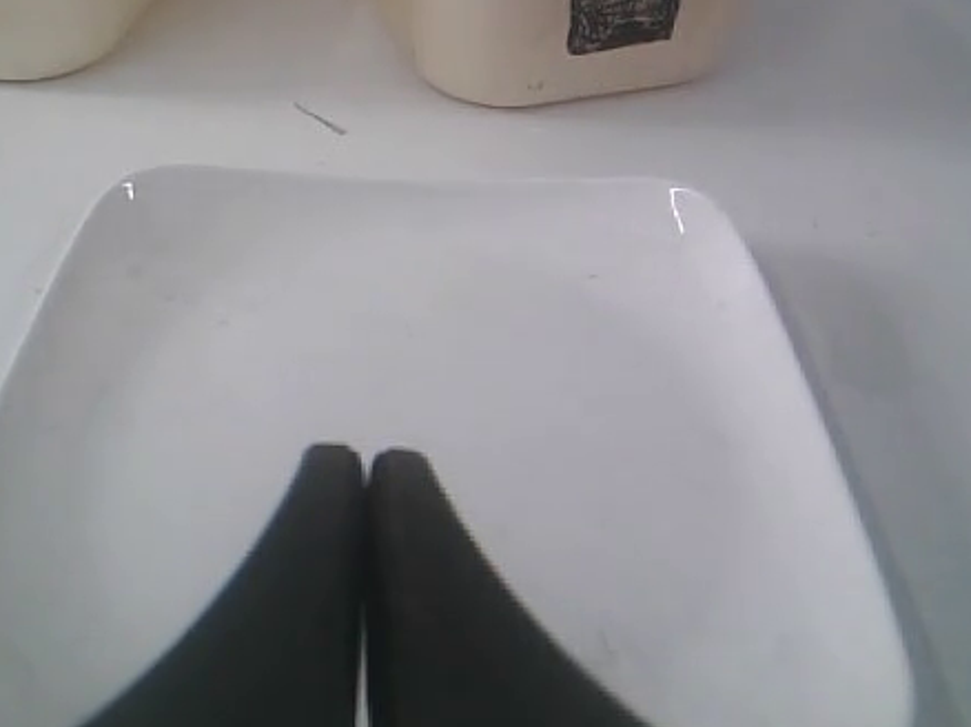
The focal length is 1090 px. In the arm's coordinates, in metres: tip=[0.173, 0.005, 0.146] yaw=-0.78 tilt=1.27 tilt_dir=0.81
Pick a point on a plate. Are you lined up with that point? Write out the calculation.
Plate: pixel (544, 364)
Spot straight below the gripper: below the picture
Offset right in the picture: about 0.057 m
Offset up in the picture: about 0.191 m
Picture right, in the arm's axes = (cos(yaw), sin(yaw)) = (cos(-0.78), sin(-0.78)) = (0.711, -0.703)
Picture up, in the arm's axes = (-sin(yaw), cos(yaw)) = (0.703, 0.711)
Move = offset right * picture right + offset up * picture up = 0.057 * (0.711, -0.703) + 0.191 * (0.703, 0.711) = (0.175, 0.096) m
New position = tip + move = (0.173, 0.005) + (0.175, 0.096) = (0.348, 0.101) m
Length of the move = sqrt(0.175^2 + 0.096^2) = 0.200 m
Lined up (within 0.02 m)? 0.200 >= 0.02, so no
